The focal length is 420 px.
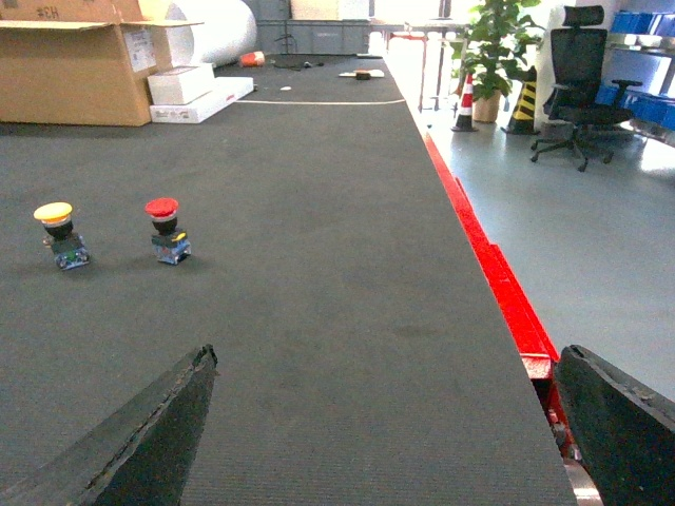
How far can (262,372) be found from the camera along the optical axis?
15.18 inches

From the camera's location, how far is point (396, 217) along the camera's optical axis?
681 millimetres

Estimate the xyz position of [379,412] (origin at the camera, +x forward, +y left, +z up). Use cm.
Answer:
(35.0, -2.8, -12.5)

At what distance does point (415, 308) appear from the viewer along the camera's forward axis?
47.2 cm

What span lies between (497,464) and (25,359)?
0.426 metres

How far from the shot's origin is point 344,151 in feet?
3.229

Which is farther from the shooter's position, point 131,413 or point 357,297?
point 357,297

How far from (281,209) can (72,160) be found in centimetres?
53.9

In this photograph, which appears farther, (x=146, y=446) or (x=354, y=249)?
(x=354, y=249)

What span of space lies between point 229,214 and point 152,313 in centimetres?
26.3

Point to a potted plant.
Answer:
[490,54]

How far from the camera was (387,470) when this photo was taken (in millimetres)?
309

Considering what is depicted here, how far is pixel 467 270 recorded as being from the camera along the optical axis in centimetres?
54.4

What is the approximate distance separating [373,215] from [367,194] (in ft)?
0.297

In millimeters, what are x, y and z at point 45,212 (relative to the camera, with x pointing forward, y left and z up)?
(498, 353, 58)

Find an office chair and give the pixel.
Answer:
(575, 89)

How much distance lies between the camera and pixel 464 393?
36.8 centimetres

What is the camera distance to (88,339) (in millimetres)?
421

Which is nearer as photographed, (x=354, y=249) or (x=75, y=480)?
(x=75, y=480)
